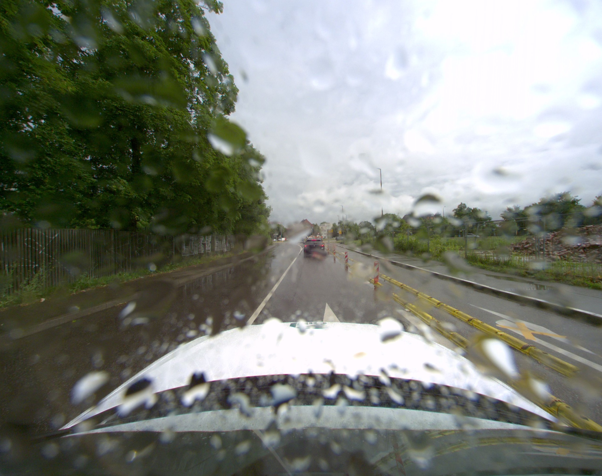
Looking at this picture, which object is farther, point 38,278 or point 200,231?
point 200,231

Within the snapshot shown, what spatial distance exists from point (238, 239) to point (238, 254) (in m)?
3.81

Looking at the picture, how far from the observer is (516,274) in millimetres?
7993

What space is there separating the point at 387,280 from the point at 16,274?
10.1m

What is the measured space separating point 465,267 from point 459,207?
67.5m

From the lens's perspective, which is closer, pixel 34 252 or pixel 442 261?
pixel 34 252

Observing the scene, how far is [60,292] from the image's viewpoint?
20.7ft

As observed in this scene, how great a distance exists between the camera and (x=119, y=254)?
9301mm

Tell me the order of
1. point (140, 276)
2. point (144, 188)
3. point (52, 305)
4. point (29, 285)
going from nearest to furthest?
point (52, 305) < point (29, 285) < point (144, 188) < point (140, 276)

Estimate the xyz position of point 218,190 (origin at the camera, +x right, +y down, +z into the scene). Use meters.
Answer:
(-4.21, -2.24, 10.95)

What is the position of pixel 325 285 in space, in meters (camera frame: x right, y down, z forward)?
(0.70, 1.64, 7.73)

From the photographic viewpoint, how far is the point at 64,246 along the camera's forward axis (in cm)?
719

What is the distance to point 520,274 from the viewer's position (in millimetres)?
7837

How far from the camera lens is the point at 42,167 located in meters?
5.98

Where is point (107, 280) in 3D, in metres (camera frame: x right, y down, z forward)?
(-6.99, 1.53, 7.95)

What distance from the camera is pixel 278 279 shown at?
891 centimetres

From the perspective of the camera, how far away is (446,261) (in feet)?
39.8

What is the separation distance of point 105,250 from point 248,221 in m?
13.2

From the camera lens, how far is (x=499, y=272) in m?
8.67

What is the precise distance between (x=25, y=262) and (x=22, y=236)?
716 mm

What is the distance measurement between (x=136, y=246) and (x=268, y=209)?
13367 mm

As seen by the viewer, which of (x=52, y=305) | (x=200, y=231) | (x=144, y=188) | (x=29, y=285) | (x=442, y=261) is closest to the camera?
(x=52, y=305)
